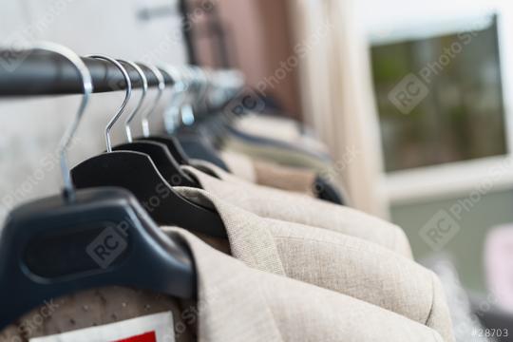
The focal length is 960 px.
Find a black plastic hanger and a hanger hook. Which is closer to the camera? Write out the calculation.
Black plastic hanger: pixel (145, 183), depth ≈ 78.8 cm
Hanger hook: pixel (80, 112), depth ≈ 68.9 cm
Depths: 68.9 < 78.8
Closer to the camera: hanger hook
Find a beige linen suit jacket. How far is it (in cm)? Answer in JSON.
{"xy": [300, 208], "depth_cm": 90.7}
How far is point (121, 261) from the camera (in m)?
0.687
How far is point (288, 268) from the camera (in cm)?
80.8
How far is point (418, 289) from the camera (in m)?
0.823
